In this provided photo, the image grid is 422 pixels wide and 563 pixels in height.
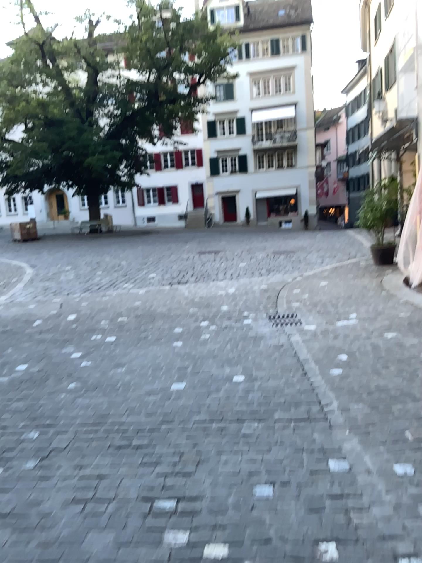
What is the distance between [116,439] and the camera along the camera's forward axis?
9.10ft

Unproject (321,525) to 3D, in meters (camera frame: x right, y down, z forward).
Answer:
(0.46, 1.04, 1.95)

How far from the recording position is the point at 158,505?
213cm

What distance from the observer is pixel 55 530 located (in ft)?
6.53

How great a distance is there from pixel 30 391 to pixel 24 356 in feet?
3.18

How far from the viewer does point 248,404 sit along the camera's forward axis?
320cm

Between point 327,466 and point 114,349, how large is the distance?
2.72 m

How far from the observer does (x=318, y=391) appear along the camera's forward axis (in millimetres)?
3336

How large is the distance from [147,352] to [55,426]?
1.59 metres

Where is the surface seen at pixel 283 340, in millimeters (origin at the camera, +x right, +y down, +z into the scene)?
(729, 650, 4645)

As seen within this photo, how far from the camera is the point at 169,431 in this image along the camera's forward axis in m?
2.86

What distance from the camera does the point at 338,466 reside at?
7.81ft

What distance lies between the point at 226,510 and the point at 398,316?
132 inches

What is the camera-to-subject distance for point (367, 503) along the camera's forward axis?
207 centimetres

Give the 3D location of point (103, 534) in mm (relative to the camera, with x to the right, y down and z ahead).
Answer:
(-445, 1079, 1952)

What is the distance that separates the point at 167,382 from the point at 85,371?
2.58 feet

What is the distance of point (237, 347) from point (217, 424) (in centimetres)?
164

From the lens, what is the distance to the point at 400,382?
3.30 m
